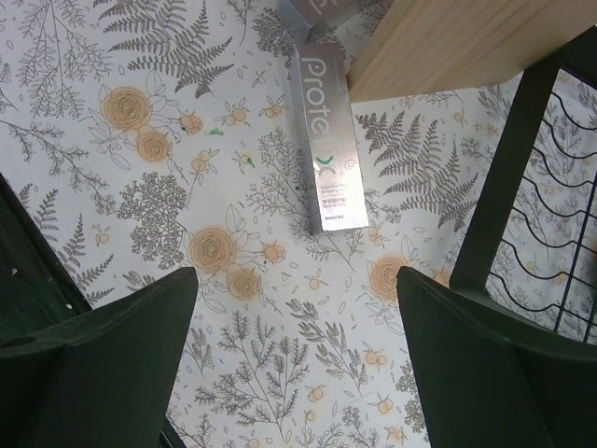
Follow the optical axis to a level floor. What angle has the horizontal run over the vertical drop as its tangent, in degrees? 13 deg.
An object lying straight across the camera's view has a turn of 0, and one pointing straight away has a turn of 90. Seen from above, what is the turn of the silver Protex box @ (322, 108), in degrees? 82 deg.
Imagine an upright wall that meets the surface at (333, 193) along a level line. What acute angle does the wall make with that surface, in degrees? 89 deg.
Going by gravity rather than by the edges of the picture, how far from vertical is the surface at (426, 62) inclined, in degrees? 1 deg.
